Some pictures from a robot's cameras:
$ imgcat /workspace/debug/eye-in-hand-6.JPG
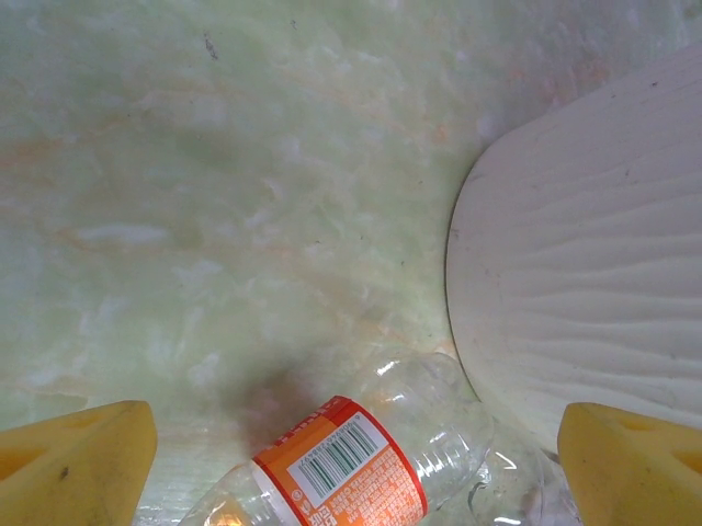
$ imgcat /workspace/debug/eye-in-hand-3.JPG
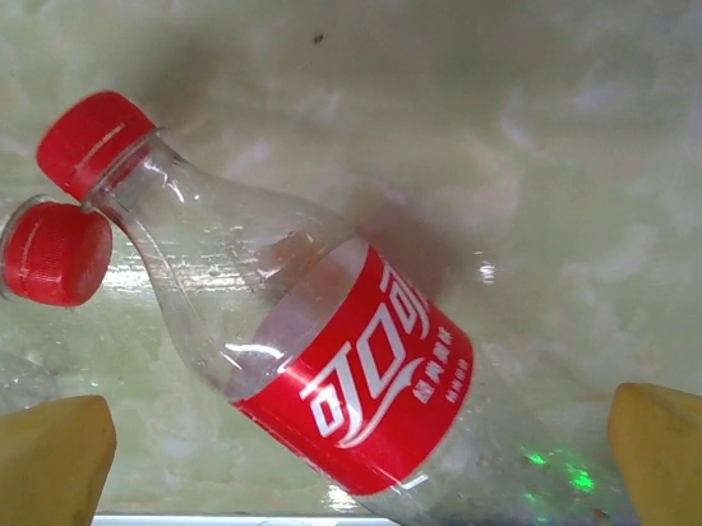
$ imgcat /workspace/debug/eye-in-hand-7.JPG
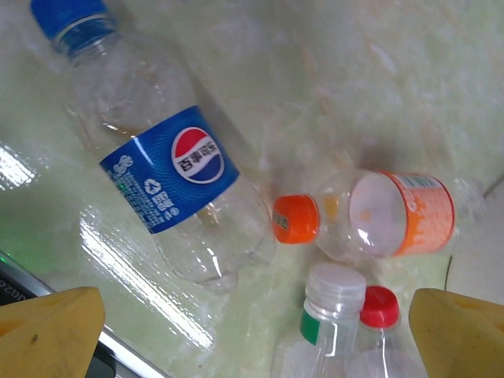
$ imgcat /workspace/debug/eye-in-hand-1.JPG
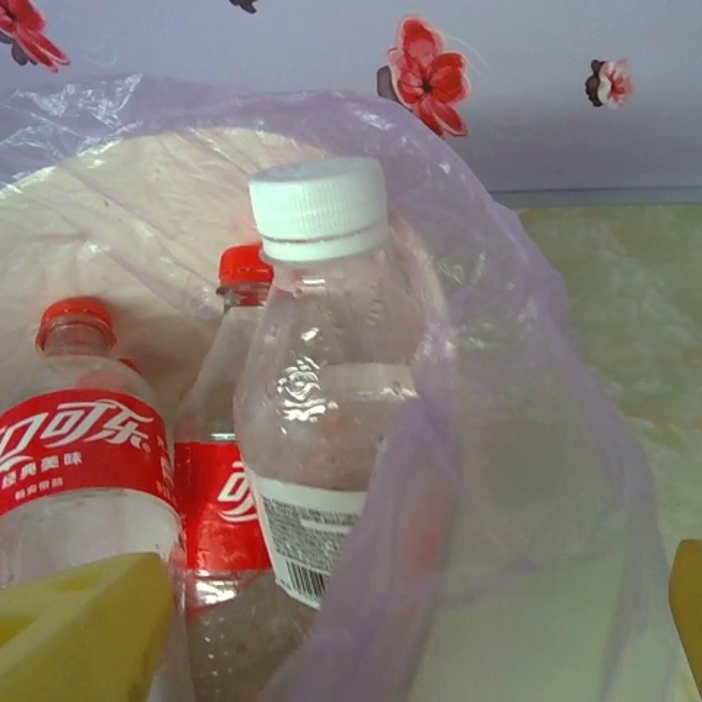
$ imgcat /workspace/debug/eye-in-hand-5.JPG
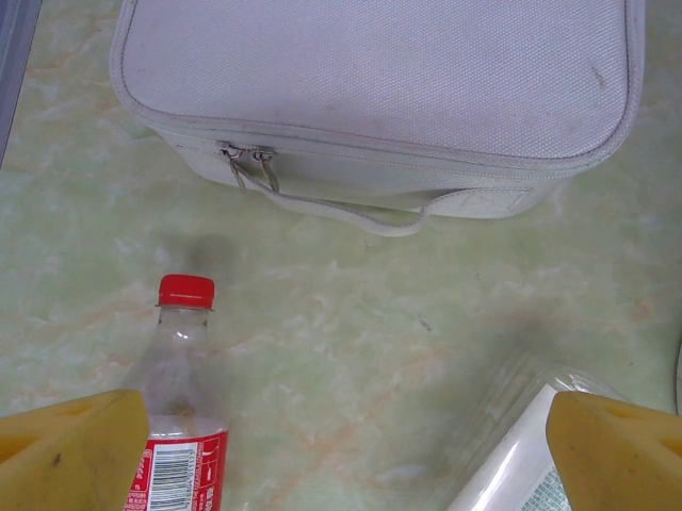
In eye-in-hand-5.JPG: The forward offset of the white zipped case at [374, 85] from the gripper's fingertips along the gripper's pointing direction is 14.0 cm.
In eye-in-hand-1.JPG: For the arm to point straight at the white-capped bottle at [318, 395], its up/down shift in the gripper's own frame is 0.3 cm up.
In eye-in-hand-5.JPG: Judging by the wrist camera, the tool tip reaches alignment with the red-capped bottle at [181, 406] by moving down.
